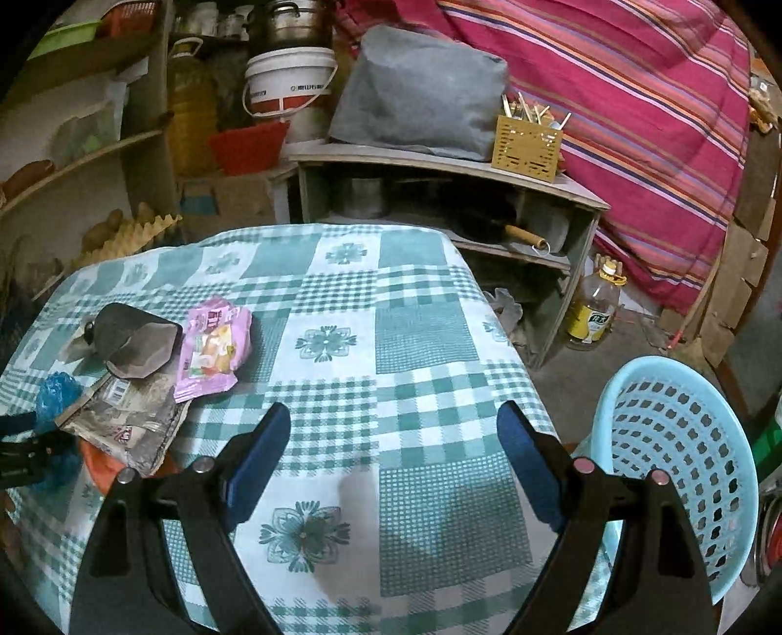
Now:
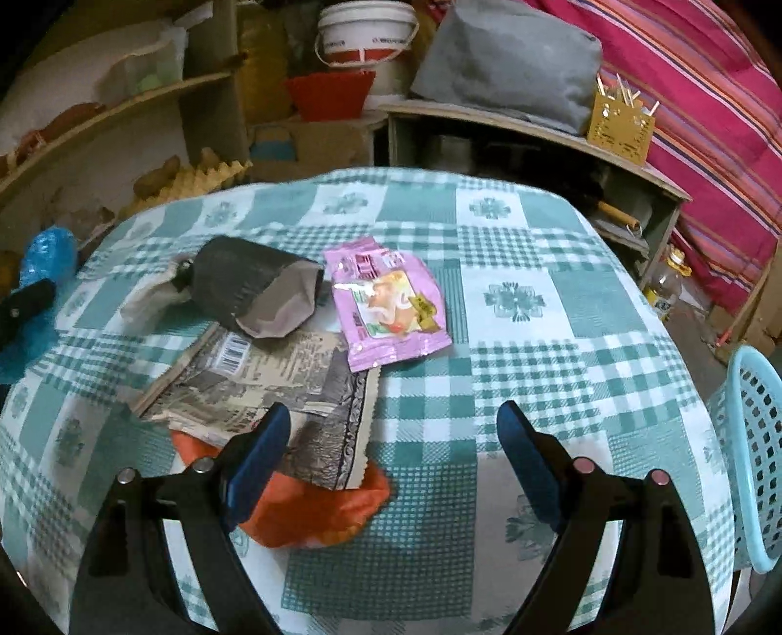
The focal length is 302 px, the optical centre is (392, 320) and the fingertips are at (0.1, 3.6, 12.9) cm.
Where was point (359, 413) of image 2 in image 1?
[172, 431]
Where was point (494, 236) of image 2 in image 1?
[336, 282]
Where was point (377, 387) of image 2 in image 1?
[186, 413]
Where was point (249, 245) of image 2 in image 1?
[128, 309]
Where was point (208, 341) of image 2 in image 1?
[107, 381]
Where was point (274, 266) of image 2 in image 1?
[132, 329]
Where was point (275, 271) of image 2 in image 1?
[132, 332]
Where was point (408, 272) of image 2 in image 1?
[233, 325]
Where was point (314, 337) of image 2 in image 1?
[163, 378]
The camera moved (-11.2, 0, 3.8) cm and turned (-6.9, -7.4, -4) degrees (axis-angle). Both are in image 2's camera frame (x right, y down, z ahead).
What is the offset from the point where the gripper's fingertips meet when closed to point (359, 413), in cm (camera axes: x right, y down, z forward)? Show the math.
Match in image 1: (172, 431)
Lens distortion: too large to triangulate
Estimated depth ≈ 13.5 cm
Right of the camera = (x − centre x) × depth ÷ focal length = (359 − 392) × 13.5 ÷ 302 = -1.5 cm
Down from the camera = (y − centre y) × depth ÷ focal length = (413 − 320) × 13.5 ÷ 302 = 4.2 cm
From the fingertips = (right, down, depth) − fingertips = (-1.5, 4.2, 13.5) − (0.1, 3.6, 12.9) = (-1.6, 0.6, 0.6) cm
Would closing now pinch that exact spot? yes
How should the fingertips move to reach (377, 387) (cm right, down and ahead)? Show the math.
Match in image 1: (186, 413)
Lens distortion: too large to triangulate
Estimated depth ≈ 14.6 cm
Right of the camera = (x − centre x) × depth ÷ focal length = (377 − 392) × 14.6 ÷ 302 = -0.7 cm
Down from the camera = (y − centre y) × depth ÷ focal length = (387 − 320) × 14.6 ÷ 302 = 3.2 cm
From the fingertips = (right, down, depth) − fingertips = (-0.7, 3.2, 14.6) − (0.1, 3.6, 12.9) = (-0.8, -0.4, 1.7) cm
Would closing now pinch that exact spot? no
